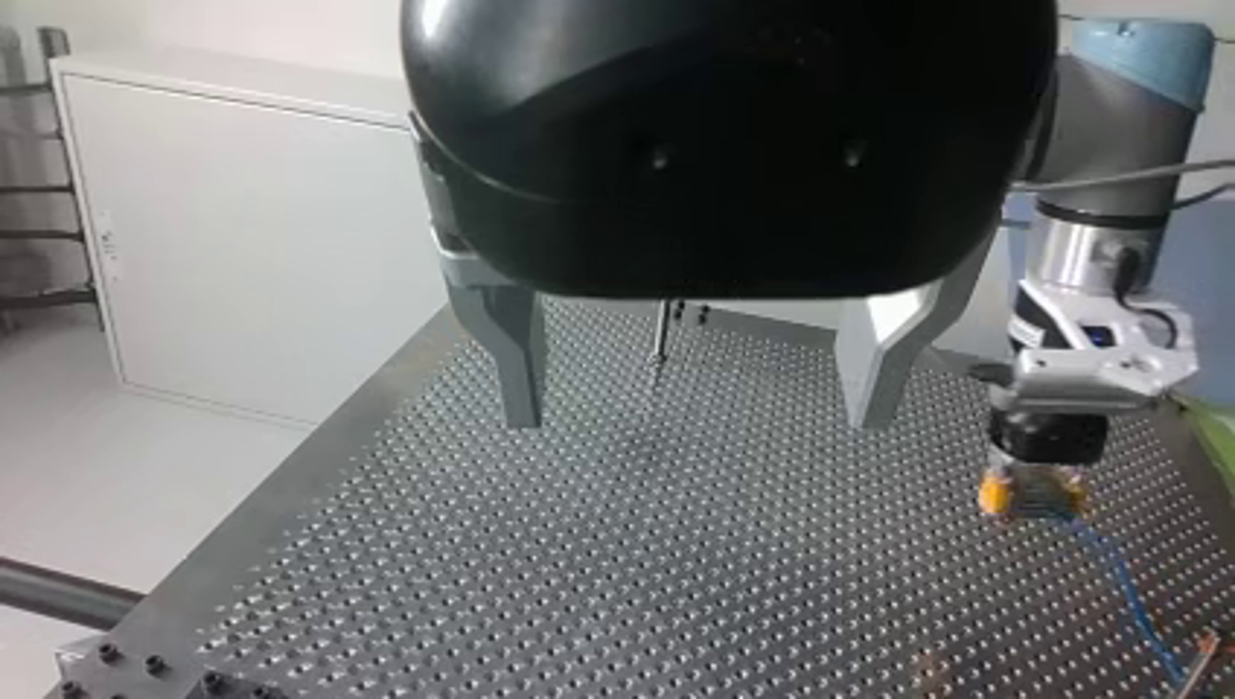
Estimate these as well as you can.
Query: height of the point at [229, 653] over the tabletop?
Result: Around 0.000 m.
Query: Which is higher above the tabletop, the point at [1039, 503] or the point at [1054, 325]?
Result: The point at [1054, 325].
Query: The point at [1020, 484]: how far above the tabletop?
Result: Around 0.105 m.
